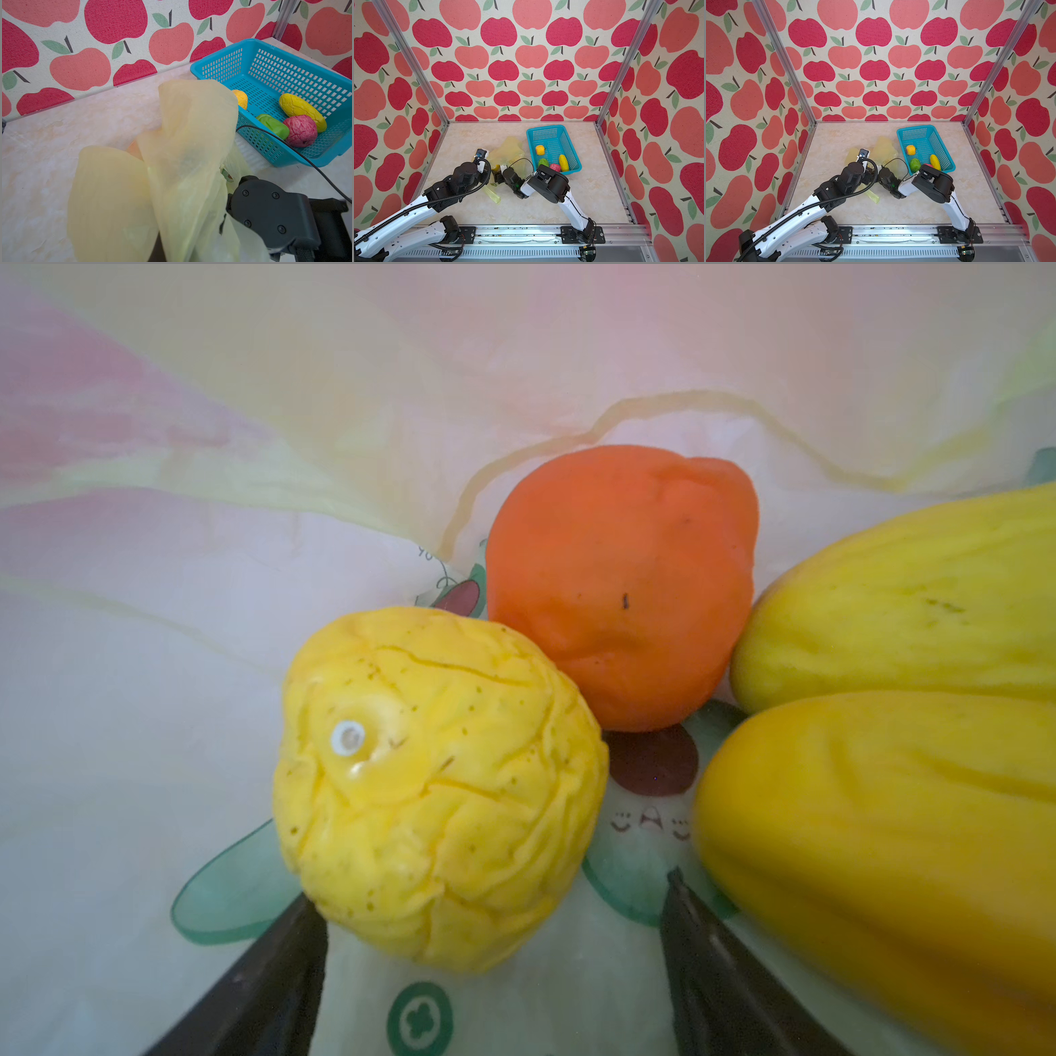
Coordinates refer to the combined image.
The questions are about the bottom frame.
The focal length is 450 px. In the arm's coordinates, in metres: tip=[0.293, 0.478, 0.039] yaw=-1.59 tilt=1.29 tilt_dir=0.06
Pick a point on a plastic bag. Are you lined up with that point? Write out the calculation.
Plastic bag: at (47, 792)
Spot straight below the gripper: (486, 908)
Offset right in the picture ≈ -0.189 m
Offset up in the picture ≈ 0.064 m
Picture right, in the arm's axes = (cos(yaw), sin(yaw)) = (cos(-1.59), sin(-1.59)) = (-0.019, -1.000)
Picture up, in the arm's axes = (-sin(yaw), cos(yaw)) = (1.000, -0.019)
Move = offset right × picture right + offset up × picture up = -0.189 × (-0.019, -1.000) + 0.064 × (1.000, -0.019) = (0.068, 0.188) m
Goal = tip + move = (0.293, 0.478) + (0.068, 0.188) = (0.361, 0.666) m
Length of the move = √(0.068² + 0.188²) = 0.200 m
Lined up (within 0.02 m)? 0.200 ≥ 0.02, so no
